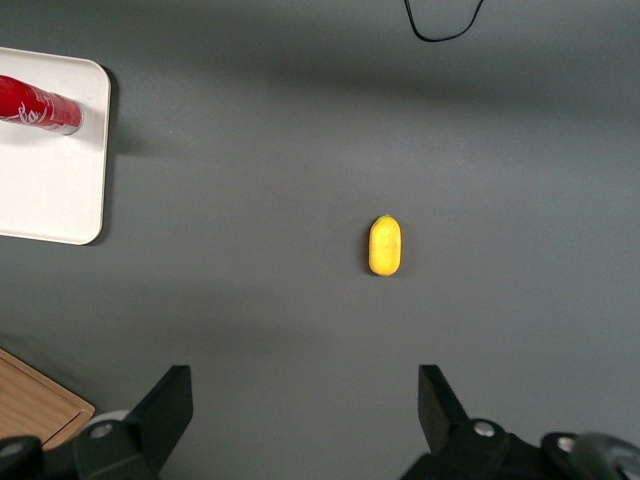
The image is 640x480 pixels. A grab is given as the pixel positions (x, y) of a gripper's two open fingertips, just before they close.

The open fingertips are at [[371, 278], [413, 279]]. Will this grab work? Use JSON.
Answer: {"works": false, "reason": "slips"}

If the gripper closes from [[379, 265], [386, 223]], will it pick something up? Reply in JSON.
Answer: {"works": false, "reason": "too_narrow"}

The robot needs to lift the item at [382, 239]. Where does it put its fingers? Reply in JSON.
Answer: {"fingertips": [[361, 244], [404, 244]]}

